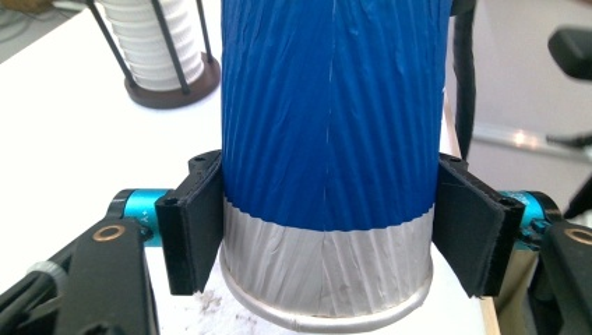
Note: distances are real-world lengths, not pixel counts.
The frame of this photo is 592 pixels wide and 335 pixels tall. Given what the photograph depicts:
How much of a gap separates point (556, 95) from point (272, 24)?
63.23 inches

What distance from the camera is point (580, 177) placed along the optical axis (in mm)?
954

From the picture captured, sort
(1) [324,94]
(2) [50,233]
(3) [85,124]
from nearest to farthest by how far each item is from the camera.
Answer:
1. (1) [324,94]
2. (2) [50,233]
3. (3) [85,124]

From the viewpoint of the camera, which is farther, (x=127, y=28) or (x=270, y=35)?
(x=127, y=28)

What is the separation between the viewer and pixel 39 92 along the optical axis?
1.129 feet

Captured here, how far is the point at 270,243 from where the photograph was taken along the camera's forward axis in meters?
0.071

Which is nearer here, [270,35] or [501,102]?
[270,35]

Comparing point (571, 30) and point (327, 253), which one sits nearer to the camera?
point (327, 253)

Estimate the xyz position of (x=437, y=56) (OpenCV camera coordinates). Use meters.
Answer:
(0.031, -0.024, 0.067)

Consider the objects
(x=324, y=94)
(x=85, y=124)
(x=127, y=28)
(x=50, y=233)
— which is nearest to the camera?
(x=324, y=94)

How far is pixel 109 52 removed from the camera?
1.316 ft

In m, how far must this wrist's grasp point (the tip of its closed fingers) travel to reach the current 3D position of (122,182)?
0.217

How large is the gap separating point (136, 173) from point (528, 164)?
116.8cm

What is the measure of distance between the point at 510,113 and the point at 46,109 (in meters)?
1.386

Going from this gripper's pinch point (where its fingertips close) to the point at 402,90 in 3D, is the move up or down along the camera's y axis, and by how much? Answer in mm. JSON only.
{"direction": "up", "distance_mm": 23}

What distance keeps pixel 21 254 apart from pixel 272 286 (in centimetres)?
24.4

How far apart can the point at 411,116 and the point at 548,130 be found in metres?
1.371

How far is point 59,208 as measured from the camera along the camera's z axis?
24.4 centimetres

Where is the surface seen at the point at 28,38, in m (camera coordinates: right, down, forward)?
(-1.518, -0.731, 1.710)

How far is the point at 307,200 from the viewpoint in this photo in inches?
2.61

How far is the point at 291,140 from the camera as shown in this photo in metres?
0.064

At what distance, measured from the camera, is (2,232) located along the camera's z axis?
0.230 m

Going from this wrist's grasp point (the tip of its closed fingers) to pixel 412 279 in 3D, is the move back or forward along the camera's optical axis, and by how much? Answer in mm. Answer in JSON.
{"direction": "back", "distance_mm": 37}

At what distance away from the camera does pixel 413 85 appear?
0.209 ft

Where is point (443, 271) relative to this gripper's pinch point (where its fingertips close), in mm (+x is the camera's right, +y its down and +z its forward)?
(93, 65, 97)

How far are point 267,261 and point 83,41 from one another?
0.496 m

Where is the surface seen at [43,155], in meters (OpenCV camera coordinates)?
(-0.236, -0.011, 0.281)
